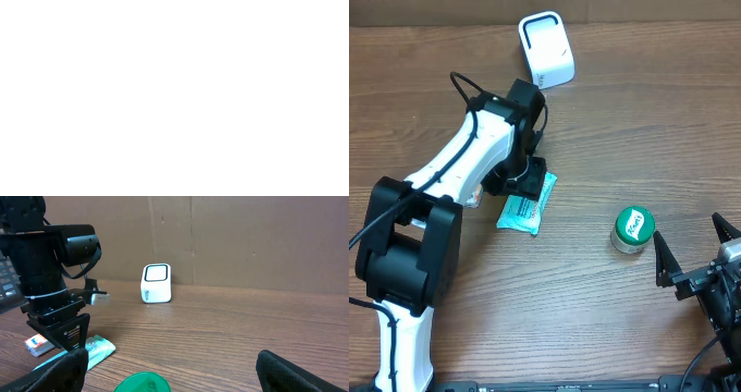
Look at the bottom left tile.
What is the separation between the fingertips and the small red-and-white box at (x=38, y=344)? Approx. 39 cm.
